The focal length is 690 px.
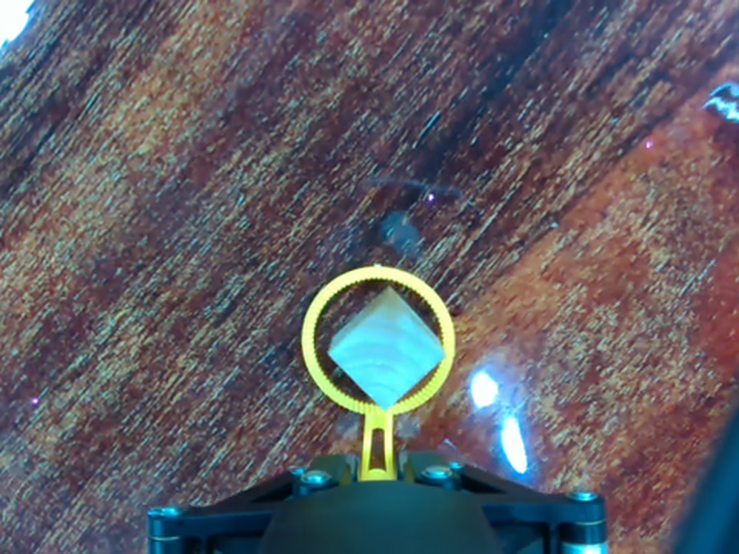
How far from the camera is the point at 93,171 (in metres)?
0.272

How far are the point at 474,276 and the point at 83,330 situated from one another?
15.7cm

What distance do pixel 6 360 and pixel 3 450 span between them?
3.7cm

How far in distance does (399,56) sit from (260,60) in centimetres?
5.3

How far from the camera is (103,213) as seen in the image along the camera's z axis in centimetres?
27.4

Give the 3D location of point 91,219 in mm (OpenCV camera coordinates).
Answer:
(-108, -22, 274)

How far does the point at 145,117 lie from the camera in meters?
0.270

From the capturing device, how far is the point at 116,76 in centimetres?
26.8

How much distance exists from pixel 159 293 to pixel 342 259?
0.242 feet

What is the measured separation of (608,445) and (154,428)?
7.28 inches

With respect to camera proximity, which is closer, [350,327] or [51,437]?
[350,327]

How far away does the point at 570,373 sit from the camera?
0.280 meters

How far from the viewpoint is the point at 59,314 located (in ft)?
0.911

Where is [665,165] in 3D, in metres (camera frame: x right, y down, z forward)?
(0.116, -0.044, 0.272)

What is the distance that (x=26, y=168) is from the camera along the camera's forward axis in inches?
10.70

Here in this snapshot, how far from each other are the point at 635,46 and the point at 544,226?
0.250 feet

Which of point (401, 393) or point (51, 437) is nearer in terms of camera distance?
point (401, 393)

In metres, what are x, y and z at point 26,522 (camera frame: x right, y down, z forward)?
(-0.140, 0.101, 0.287)

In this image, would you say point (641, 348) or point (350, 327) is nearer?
point (350, 327)

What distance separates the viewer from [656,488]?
285mm

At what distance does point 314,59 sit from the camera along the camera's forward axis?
0.268 m
